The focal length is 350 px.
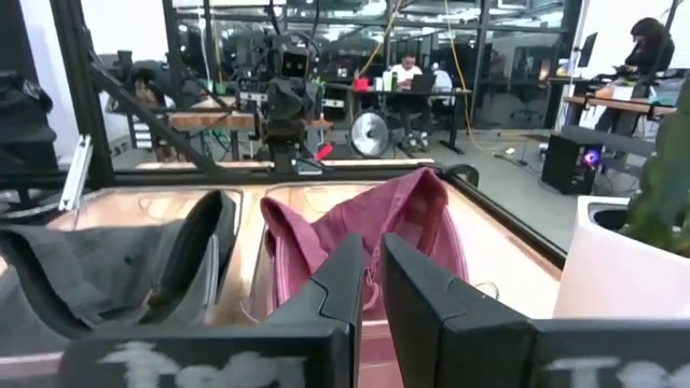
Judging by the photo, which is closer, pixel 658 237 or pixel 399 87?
pixel 658 237

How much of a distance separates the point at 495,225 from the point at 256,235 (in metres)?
0.382

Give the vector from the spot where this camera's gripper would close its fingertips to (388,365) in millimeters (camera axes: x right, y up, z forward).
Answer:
(23, -110, 150)

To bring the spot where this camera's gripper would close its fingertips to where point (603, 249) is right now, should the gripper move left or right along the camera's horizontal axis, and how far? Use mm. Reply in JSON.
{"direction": "right", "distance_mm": 170}

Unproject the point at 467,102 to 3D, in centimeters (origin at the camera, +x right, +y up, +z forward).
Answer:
(169.1, 123.0, 477.0)

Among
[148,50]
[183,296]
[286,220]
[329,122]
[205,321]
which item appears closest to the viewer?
[205,321]

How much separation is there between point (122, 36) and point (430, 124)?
3.470 m

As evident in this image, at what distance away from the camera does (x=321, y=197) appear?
683 millimetres

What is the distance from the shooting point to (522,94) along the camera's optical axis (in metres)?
4.737

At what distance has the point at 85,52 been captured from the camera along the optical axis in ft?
2.055

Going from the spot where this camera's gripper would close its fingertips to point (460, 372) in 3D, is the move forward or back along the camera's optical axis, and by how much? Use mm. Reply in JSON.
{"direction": "back", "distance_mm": 55}

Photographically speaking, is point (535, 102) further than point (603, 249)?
Yes

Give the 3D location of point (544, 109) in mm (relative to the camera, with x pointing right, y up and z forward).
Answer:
(2760, 1147, 4767)

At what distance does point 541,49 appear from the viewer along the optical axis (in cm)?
454.0

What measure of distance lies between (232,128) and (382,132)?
279.3 cm

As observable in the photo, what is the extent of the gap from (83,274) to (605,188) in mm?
4154

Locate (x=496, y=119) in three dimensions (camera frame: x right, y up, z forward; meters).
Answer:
(2.118, 1.025, 4.835)

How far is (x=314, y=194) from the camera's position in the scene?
2.303 ft

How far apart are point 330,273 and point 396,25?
4.863 m

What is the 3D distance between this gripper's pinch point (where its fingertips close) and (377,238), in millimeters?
240

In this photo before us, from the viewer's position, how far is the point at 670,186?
234 millimetres

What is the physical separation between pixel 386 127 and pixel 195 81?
2.734 meters

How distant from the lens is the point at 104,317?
0.283 m

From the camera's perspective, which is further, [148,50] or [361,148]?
[361,148]

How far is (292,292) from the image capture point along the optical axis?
0.292 meters

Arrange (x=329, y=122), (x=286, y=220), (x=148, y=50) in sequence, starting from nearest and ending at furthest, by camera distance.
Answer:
1. (x=286, y=220)
2. (x=329, y=122)
3. (x=148, y=50)

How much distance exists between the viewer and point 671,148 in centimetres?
23.2
